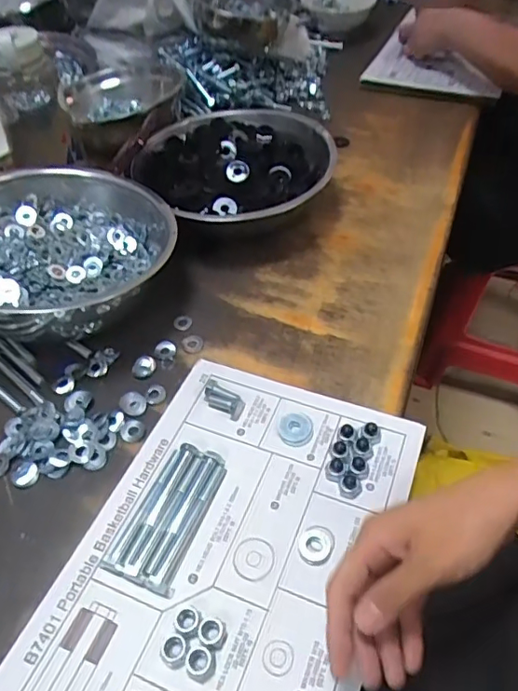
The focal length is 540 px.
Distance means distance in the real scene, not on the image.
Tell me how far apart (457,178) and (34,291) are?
560 millimetres

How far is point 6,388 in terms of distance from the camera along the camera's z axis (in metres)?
0.517

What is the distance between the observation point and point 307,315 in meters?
0.578

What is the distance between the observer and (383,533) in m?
0.328

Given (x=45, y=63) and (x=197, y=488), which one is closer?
(x=197, y=488)

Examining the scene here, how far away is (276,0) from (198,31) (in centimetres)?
14.0

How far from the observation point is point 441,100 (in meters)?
0.913

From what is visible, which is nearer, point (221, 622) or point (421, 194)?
point (221, 622)

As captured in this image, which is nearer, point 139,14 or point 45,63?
point 45,63

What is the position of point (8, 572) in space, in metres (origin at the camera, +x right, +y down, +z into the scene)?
(-0.190, 0.173, 0.408)

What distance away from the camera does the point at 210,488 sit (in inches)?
17.41

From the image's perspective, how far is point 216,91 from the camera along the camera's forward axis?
33.49 inches

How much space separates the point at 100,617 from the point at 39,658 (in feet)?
0.146

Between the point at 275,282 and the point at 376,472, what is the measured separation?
9.94 inches

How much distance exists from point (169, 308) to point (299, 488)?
248 millimetres

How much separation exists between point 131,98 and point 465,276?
2.483 feet

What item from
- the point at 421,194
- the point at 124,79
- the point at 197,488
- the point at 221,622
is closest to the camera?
the point at 221,622

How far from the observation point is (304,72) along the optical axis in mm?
928

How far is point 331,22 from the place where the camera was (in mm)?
1020

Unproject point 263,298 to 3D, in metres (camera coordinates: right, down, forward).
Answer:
(0.005, -0.052, 0.594)

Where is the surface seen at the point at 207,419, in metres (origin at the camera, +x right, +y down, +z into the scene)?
(-0.047, 0.068, 0.492)

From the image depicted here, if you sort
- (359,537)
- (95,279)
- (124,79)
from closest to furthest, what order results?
(359,537) < (95,279) < (124,79)

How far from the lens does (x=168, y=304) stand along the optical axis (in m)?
0.584
